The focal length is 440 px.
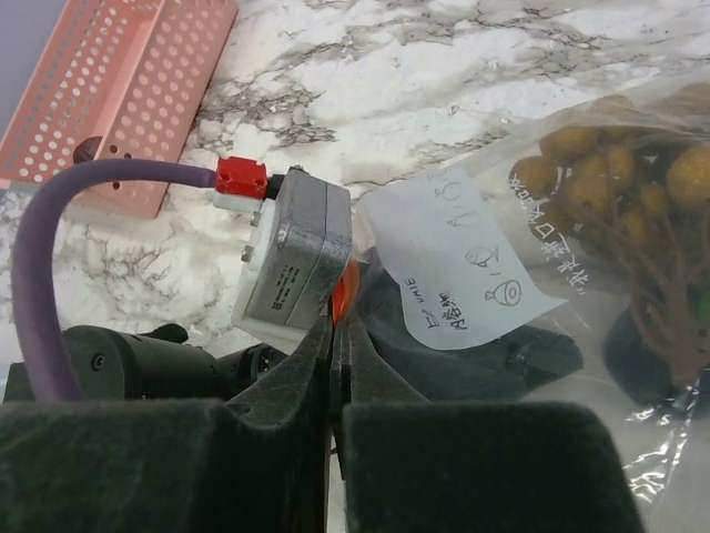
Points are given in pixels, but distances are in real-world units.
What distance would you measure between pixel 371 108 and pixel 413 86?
0.039 m

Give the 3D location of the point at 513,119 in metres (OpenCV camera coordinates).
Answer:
(0.111, -0.106, 0.308)

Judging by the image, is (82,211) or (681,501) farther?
(82,211)

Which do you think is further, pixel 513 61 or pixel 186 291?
pixel 186 291

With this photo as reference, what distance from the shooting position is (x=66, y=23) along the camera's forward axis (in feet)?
1.709

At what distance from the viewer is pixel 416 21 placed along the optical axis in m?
0.374

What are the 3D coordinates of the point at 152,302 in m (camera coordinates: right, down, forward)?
(-0.200, 0.033, 0.426)

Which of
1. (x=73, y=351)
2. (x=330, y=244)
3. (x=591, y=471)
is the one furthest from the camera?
(x=73, y=351)

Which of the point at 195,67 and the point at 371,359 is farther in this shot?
the point at 195,67

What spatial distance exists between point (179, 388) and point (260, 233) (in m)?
0.078

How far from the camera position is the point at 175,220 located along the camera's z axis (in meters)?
0.445

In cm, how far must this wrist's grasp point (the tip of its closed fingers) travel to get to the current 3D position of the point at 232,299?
25.2

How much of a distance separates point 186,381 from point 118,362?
0.033 meters

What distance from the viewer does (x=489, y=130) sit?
0.313m

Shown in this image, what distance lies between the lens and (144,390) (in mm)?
156

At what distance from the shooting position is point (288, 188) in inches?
5.71

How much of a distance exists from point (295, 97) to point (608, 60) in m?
0.261

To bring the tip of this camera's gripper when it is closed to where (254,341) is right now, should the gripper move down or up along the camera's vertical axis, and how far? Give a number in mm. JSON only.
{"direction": "down", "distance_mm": 41}

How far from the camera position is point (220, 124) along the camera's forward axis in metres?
0.455

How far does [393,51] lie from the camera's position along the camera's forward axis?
376 mm

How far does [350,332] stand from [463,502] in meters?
0.093

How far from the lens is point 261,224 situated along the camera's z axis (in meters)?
0.143

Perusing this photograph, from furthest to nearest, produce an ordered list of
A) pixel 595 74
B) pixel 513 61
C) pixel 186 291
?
pixel 186 291 → pixel 513 61 → pixel 595 74

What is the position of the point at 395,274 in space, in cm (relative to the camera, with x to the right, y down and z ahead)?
(1.7, 0.3, 19.4)

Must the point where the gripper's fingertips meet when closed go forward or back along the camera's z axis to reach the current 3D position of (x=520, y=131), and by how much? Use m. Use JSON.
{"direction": "forward", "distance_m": 0.148}

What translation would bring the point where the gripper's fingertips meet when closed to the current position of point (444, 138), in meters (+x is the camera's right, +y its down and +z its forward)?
(0.073, -0.116, 0.180)

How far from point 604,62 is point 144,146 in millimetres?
401
